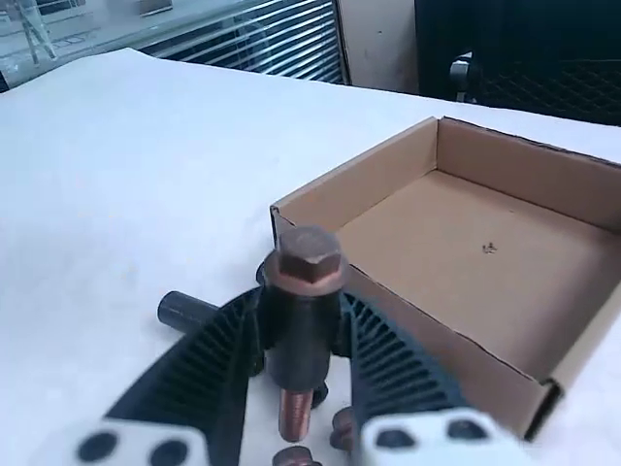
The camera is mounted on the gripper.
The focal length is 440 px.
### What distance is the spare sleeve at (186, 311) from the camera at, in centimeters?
21.9 cm

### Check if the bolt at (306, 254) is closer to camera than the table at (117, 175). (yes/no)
Yes

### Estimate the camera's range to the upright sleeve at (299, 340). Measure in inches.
4.4 in

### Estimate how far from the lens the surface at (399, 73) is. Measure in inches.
50.6 in

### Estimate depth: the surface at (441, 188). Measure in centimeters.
31.4 cm

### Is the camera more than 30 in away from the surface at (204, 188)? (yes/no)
No

